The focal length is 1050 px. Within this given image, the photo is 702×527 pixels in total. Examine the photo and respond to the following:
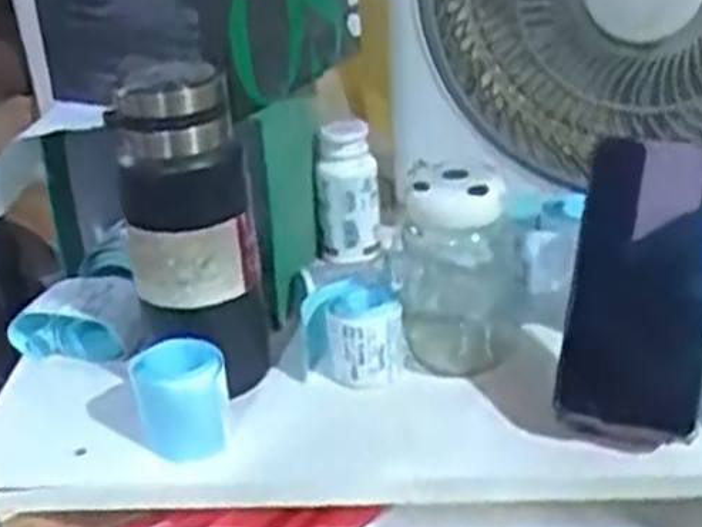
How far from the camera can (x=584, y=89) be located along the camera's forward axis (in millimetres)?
779

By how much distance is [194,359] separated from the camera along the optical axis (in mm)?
629

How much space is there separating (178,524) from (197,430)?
0.068 meters

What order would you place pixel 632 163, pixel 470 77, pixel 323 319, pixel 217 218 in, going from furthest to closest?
pixel 470 77
pixel 323 319
pixel 217 218
pixel 632 163

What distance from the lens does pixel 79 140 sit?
0.708m

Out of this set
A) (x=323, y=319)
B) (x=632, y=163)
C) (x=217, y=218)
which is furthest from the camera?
(x=323, y=319)

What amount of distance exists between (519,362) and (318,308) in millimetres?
137

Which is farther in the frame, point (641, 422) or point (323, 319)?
point (323, 319)

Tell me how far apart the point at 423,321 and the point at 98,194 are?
248 mm

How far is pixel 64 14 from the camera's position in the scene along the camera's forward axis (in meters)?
0.648

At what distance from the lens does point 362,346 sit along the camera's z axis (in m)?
0.667

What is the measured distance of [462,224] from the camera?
0.642 meters

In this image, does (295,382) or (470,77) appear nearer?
(295,382)

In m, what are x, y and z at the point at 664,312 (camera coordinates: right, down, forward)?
(0.168, 0.027, 0.579)

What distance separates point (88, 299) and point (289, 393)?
6.42 inches

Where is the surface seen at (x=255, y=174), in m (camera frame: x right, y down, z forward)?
(-0.061, -0.057, 0.671)

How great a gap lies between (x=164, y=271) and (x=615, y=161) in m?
0.270

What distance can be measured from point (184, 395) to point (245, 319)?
8.3 centimetres

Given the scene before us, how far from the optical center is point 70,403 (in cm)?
68.9

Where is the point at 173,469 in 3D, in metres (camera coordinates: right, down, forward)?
(-0.107, 0.124, 0.622)

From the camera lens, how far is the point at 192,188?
2.067ft

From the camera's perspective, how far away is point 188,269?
635 mm

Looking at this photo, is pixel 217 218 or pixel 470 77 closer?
pixel 217 218
